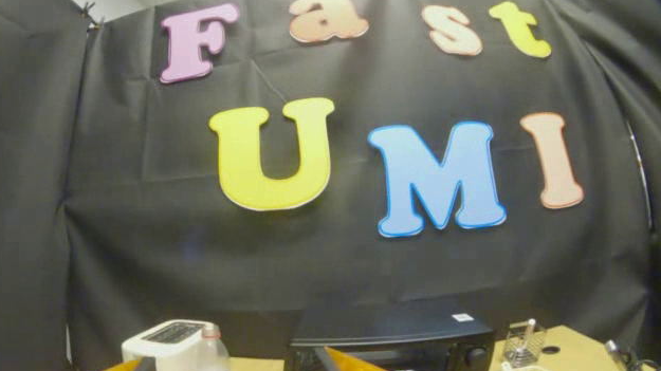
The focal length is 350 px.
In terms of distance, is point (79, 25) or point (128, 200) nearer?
point (128, 200)

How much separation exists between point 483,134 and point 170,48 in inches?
43.49

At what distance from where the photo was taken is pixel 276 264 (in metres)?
0.84

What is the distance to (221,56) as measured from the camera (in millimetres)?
1033

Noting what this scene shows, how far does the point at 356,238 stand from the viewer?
2.810 ft

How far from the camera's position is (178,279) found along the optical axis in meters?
0.82

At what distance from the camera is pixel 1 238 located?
0.54 m

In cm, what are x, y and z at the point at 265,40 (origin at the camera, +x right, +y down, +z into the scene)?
(-18.3, -56.0, 104.2)

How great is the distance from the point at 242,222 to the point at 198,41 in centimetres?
77.4

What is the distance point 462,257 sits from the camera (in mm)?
834

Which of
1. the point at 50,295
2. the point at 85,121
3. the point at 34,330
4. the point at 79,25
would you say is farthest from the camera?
the point at 79,25

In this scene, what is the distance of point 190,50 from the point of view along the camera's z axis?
1052 mm

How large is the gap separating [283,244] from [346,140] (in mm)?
359

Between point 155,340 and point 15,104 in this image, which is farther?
point 15,104

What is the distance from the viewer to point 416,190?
0.88 metres

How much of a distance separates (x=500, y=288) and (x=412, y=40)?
866 millimetres

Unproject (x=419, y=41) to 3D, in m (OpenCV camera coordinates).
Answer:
(0.329, -0.527, 1.010)

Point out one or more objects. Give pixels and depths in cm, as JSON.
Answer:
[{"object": "electric oven", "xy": [386, 353], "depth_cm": 47.7}]
